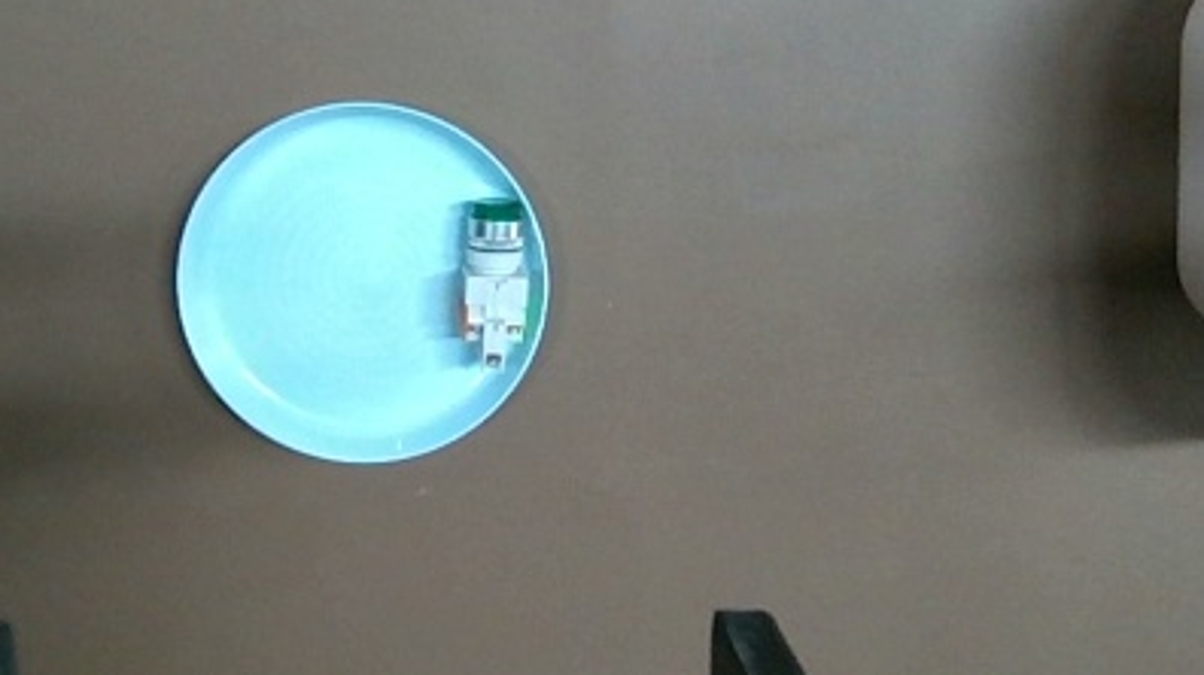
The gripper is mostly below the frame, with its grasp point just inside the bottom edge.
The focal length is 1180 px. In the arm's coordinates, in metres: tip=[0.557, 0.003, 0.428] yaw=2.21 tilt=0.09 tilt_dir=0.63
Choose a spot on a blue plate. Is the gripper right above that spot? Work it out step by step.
Blue plate: pixel (323, 232)
Where the gripper would land: (424, 168)
Offset right in the image: about -0.051 m
Offset up in the image: about -0.032 m
Image right, in the arm's axes = (cos(yaw), sin(yaw)) = (cos(2.21), sin(2.21)) = (-0.597, 0.803)
Image up, in the arm's axes = (-sin(yaw), cos(yaw)) = (-0.803, -0.597)
Move = offset right * image right + offset up * image up = -0.051 * (-0.597, 0.803) + (-0.032) * (-0.803, -0.597) = (0.056, -0.022) m
Target = tip + move = (0.557, 0.003) + (0.056, -0.022) = (0.613, -0.019) m
Length of the move = sqrt(0.056^2 + (-0.022)^2) = 0.060 m
Lined up (within 0.02 m)? 0.060 >= 0.02, so no
